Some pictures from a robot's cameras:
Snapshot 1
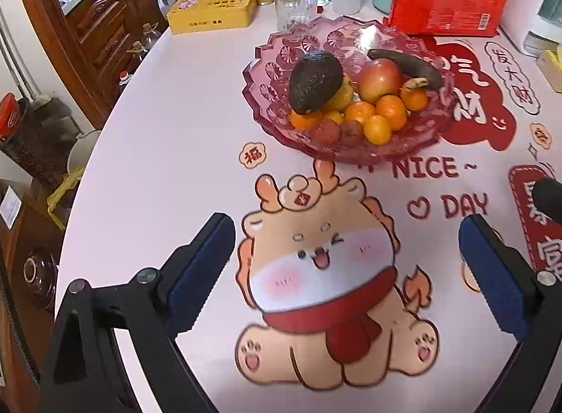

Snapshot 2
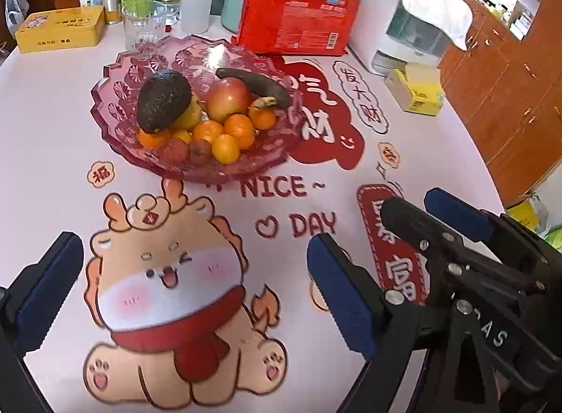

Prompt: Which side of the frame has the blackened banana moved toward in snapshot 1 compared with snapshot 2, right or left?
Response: Right.

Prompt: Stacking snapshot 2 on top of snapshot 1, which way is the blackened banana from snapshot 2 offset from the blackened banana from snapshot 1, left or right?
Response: Left.

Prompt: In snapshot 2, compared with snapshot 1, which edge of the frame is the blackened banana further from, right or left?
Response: Right.

